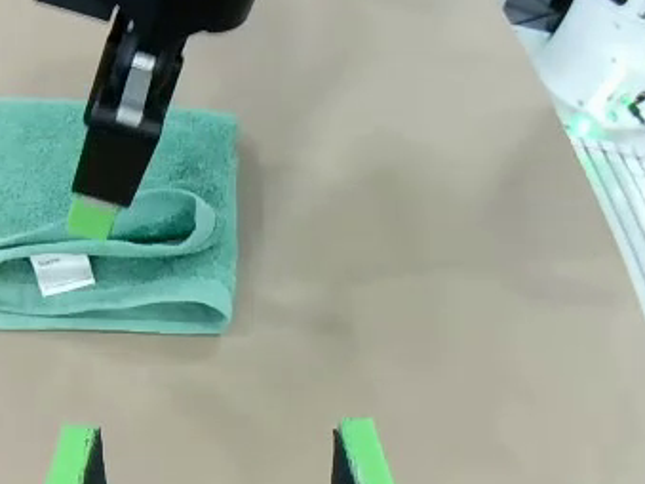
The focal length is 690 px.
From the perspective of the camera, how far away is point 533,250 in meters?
0.490

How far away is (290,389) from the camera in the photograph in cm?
37.3

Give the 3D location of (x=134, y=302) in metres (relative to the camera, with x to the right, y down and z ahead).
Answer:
(-0.105, 0.033, 0.374)

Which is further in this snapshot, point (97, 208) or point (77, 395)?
point (77, 395)

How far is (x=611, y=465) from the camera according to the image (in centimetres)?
38.8

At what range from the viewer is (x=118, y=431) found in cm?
33.3

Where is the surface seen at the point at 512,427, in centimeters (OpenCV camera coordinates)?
(11.5, 10.7, 39.0)

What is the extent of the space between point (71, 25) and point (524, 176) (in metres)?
0.398

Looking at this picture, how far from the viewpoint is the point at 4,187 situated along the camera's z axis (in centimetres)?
41.0

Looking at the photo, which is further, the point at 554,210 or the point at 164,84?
the point at 554,210

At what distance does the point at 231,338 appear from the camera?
1.267ft

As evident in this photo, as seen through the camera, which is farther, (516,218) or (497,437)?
(516,218)

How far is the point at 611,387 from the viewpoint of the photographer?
0.427 m

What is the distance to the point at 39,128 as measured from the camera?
0.448 metres

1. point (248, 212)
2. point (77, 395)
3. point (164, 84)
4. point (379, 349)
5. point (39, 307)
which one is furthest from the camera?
point (248, 212)

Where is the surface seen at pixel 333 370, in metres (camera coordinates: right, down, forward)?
(0.007, 0.072, 0.387)

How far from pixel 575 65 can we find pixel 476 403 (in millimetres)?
598

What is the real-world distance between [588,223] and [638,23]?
39.7cm

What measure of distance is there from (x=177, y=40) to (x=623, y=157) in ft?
2.405

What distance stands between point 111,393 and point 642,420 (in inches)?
13.13

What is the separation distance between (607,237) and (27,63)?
48.1 cm

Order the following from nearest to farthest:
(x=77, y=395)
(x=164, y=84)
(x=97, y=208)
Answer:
(x=164, y=84) → (x=97, y=208) → (x=77, y=395)

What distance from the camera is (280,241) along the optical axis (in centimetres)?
44.0
